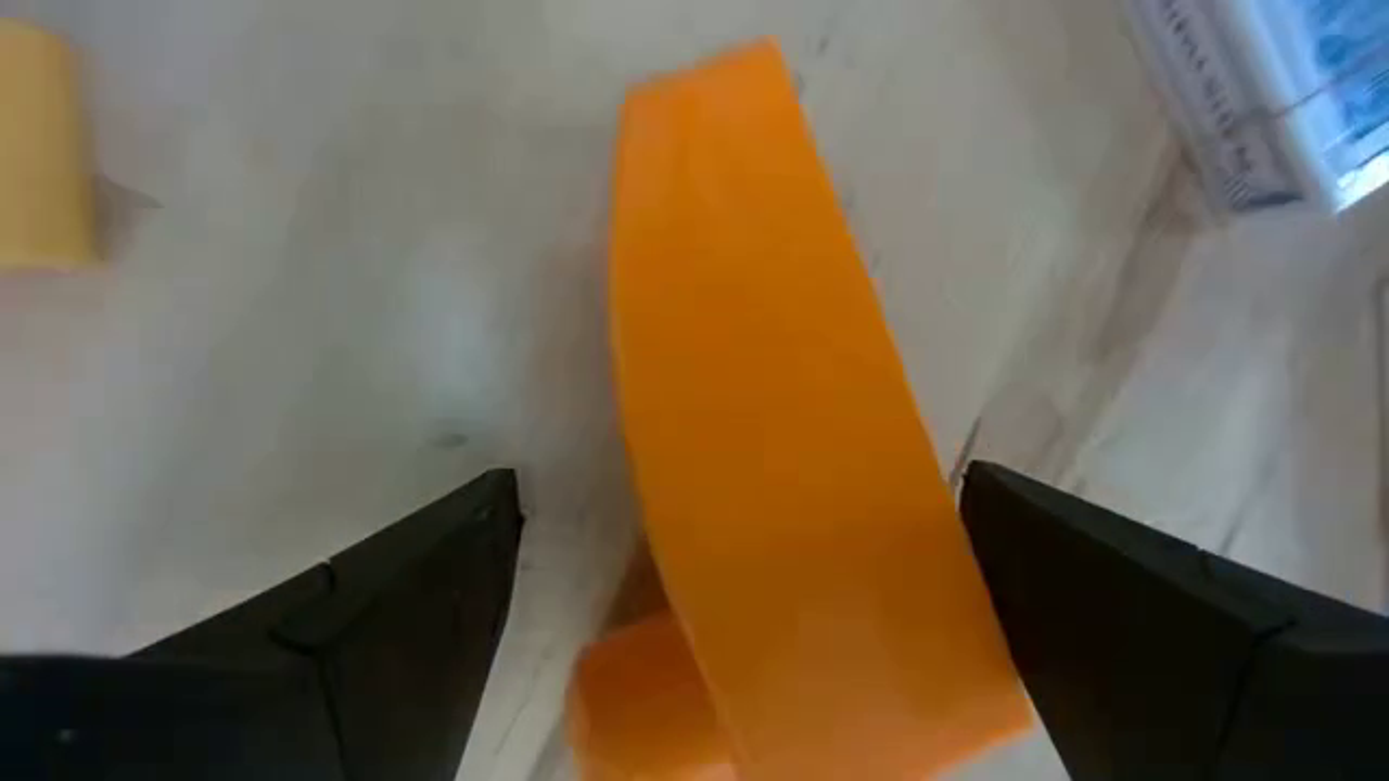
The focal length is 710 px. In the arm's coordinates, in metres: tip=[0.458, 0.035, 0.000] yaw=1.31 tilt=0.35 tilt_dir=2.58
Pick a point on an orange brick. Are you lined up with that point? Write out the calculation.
Orange brick: at (793, 469)
Where the gripper would land: (758, 507)
Gap right in the picture ≈ 0.000 m
Gap up in the picture ≈ 0.009 m
Picture right, in the arm's axes = (cos(yaw), sin(yaw)) = (cos(1.31), sin(1.31)) = (0.258, 0.966)
Picture up, in the arm's axes = (-sin(yaw), cos(yaw)) = (-0.966, 0.258)
Move = gap right × picture right + gap up × picture up = 0.000 × (0.258, 0.966) + 0.009 × (-0.966, 0.258) = (-0.009, 0.002) m
New position = tip + move = (0.458, 0.035) + (-0.009, 0.002) = (0.449, 0.037) m
Length of the move = √((-0.009)² + 0.002²) = 0.009 m
Lined up (within 0.02 m)? 0.009 < 0.02, so yes
